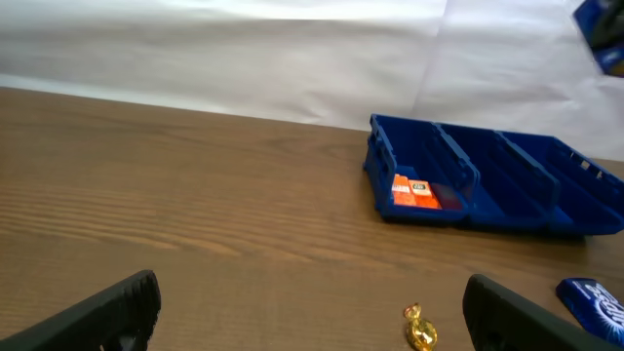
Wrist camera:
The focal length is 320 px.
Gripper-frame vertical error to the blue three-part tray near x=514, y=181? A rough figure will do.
5 in down.
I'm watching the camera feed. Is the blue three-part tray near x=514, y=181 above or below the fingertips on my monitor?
Above.
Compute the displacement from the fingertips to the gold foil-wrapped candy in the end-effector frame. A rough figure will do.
4 in to the right, 6 in down, 4 in forward.
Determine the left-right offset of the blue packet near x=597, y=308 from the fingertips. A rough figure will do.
10 in to the right.
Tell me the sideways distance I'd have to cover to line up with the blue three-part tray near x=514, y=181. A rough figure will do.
10 in to the right.
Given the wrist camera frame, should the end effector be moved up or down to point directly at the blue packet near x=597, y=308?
Down.
